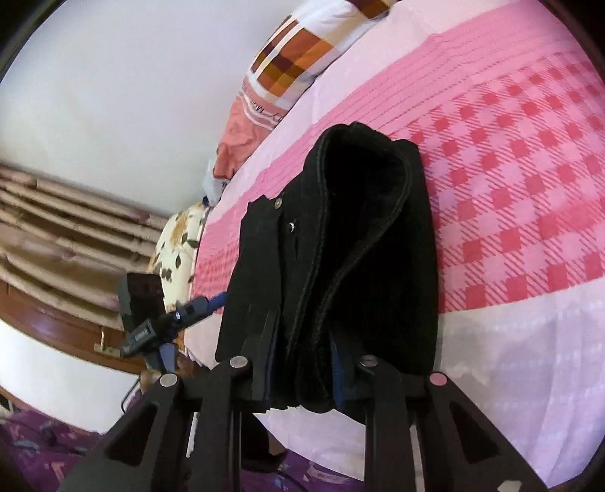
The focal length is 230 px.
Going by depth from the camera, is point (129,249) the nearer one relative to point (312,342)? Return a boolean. False
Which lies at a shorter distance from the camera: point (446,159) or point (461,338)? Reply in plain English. Point (461,338).
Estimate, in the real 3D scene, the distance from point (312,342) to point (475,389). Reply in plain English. approx 88 mm
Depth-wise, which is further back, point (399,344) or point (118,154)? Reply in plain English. That's point (118,154).
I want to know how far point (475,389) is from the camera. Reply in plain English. That's 75 mm.
